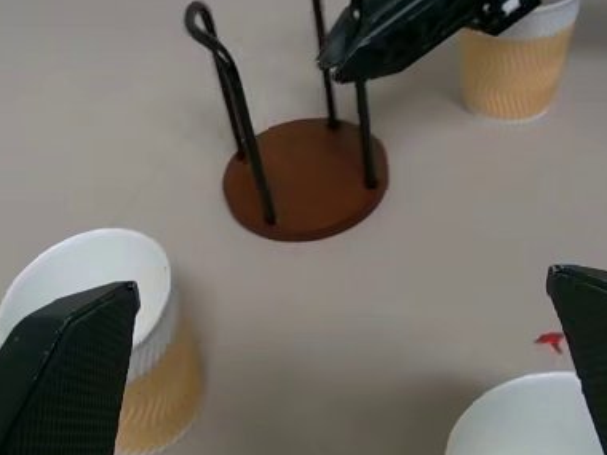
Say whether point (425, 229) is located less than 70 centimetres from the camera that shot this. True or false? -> True
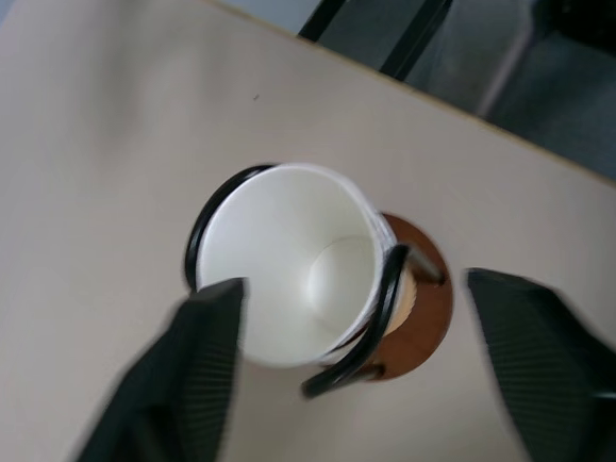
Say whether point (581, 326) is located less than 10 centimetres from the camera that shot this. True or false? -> True
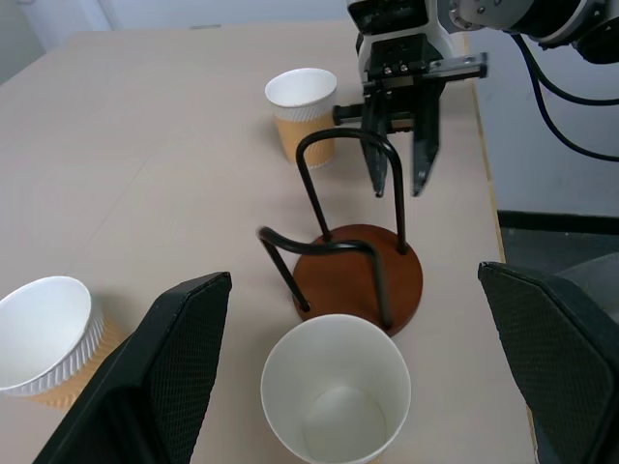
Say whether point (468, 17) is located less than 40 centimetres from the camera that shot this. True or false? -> True
